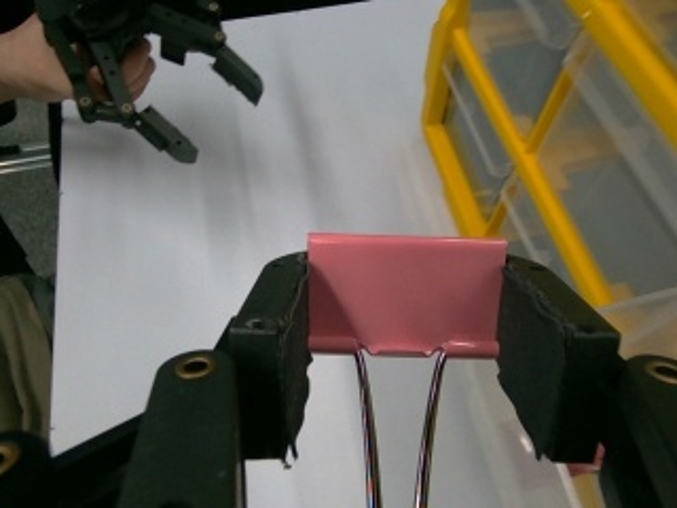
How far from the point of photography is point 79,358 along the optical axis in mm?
335

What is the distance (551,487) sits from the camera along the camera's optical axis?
0.950 ft

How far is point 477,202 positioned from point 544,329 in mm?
306

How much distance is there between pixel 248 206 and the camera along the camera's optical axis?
40.2 cm

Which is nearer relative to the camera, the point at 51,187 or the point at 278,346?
the point at 278,346

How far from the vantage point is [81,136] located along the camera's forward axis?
0.437 meters

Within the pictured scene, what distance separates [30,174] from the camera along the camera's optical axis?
3.911 feet

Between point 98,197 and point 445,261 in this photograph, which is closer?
point 445,261

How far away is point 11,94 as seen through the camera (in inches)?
14.25

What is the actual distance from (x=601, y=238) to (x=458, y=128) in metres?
0.187

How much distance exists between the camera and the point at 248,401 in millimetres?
72

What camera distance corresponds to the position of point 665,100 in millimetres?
165

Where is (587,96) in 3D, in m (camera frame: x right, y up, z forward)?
(0.110, 0.070, 0.198)

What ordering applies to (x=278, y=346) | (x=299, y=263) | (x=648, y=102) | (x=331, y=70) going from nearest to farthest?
(x=278, y=346) → (x=299, y=263) → (x=648, y=102) → (x=331, y=70)

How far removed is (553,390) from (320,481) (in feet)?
0.856

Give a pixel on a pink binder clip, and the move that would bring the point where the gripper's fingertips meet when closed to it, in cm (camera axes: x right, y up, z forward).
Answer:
[403, 291], offset (0.0, -0.1, -1.6)

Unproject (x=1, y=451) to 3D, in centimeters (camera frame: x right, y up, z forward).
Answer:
(-4.1, -2.4, 5.7)

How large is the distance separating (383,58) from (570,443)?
1.604 feet
